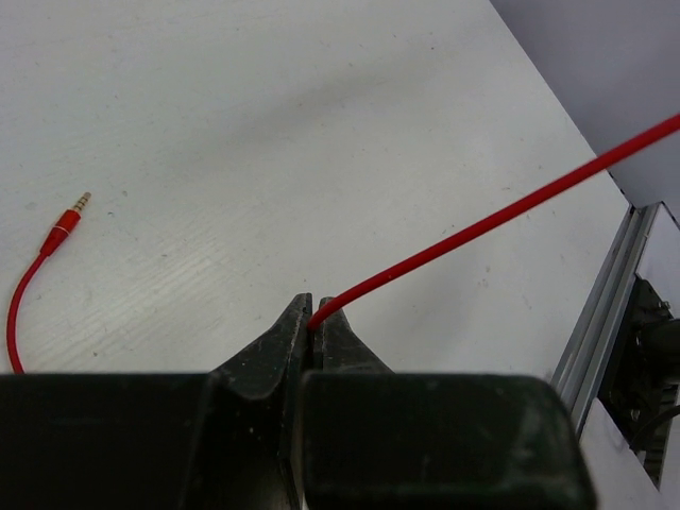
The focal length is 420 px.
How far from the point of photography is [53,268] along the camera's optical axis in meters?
0.19

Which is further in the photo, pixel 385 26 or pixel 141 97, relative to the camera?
pixel 385 26

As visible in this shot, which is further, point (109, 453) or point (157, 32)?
point (157, 32)

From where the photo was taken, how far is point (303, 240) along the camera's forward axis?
0.27 m

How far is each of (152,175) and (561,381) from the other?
1.179ft

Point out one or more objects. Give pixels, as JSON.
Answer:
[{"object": "thin cord", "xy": [477, 228]}]

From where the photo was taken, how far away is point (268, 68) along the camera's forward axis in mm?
297

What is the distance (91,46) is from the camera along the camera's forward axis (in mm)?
233

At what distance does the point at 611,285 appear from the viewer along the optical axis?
0.46 m

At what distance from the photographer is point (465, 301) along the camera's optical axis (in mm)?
326

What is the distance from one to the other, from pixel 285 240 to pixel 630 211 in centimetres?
56.3

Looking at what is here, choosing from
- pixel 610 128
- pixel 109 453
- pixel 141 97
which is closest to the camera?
pixel 109 453

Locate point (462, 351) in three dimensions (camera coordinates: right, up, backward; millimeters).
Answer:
(96, -68, -307)

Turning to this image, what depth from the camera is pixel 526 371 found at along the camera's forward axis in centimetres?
33.7

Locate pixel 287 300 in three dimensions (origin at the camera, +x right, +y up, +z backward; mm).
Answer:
(-26, -24, -246)

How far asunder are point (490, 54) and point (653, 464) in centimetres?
46.3

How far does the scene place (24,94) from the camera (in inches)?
8.14

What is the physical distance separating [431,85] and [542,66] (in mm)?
312
